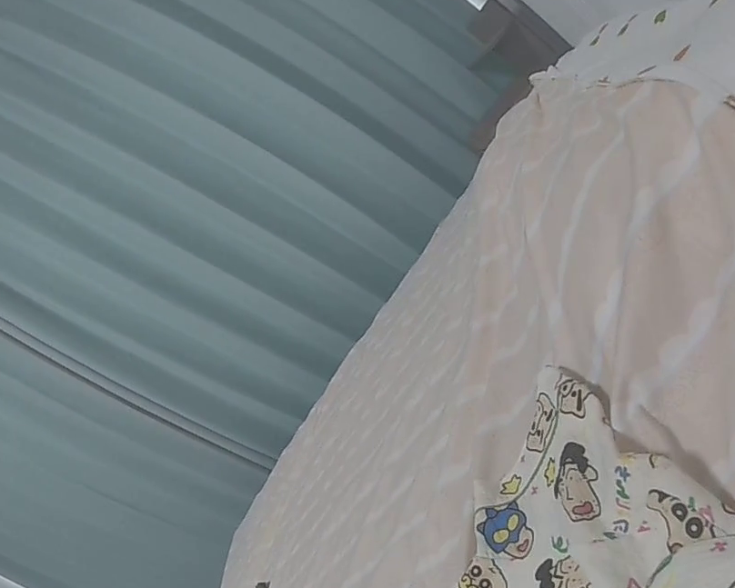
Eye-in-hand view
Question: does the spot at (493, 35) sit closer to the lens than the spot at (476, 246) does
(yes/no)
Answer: No

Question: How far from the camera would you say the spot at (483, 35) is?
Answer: 1.349 metres

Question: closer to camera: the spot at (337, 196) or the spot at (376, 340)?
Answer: The spot at (376, 340)

